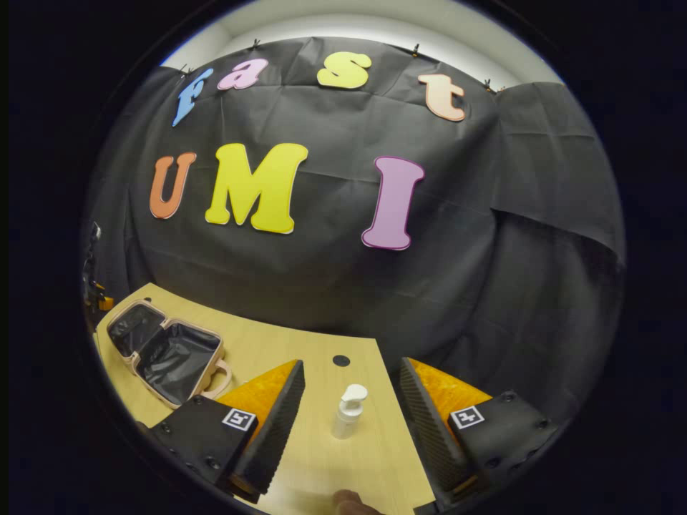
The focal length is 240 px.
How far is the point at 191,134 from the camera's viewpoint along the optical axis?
0.634 m

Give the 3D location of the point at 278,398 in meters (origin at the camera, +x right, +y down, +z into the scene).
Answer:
(-0.034, 0.080, 0.090)

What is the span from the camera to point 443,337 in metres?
0.824

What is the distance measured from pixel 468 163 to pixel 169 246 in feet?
4.045

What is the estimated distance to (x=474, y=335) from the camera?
753 mm

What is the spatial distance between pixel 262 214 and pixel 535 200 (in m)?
0.945

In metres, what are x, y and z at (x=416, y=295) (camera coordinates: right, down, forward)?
(0.260, 0.153, 0.773)

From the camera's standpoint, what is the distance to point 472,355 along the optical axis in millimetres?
723

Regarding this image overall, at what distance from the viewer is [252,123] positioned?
614mm

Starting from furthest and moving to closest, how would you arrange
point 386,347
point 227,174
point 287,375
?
point 386,347
point 227,174
point 287,375

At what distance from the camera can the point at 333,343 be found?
72.8 cm

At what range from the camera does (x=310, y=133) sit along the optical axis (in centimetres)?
62.6

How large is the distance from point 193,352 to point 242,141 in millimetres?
781

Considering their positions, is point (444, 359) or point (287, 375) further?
point (444, 359)

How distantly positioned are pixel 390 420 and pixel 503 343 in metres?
0.524

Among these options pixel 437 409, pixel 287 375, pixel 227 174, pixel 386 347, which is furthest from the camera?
pixel 386 347

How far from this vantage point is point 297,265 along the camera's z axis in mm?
700

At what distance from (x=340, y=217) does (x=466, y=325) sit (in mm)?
713

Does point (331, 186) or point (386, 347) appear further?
point (386, 347)

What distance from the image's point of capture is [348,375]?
1.880 ft

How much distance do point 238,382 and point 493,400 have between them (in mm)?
587

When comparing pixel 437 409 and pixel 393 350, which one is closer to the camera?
pixel 437 409

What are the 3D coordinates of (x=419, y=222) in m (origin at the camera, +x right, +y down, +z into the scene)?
(0.251, -0.131, 0.710)
